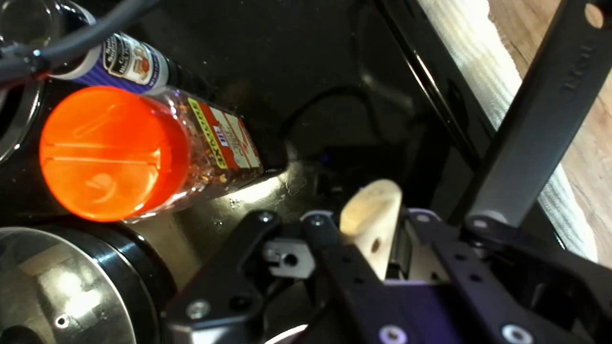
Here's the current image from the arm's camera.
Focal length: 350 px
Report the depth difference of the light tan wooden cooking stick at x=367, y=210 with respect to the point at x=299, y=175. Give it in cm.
-15.9
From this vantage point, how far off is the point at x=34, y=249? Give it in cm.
29.7
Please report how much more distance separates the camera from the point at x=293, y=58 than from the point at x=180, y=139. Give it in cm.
12.8
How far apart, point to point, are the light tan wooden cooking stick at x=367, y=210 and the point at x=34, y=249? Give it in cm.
30.7
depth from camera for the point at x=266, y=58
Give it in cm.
28.7
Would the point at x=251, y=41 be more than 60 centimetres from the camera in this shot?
No.
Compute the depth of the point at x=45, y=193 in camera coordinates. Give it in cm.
32.4
